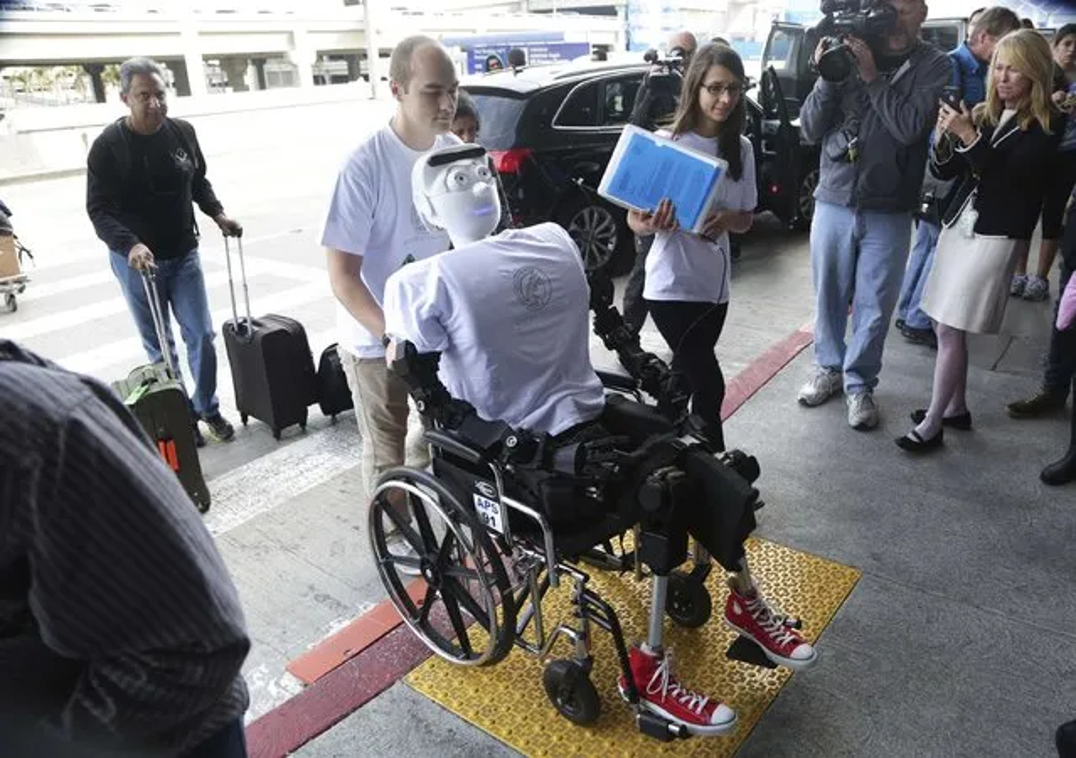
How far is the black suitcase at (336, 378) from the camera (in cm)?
396.1
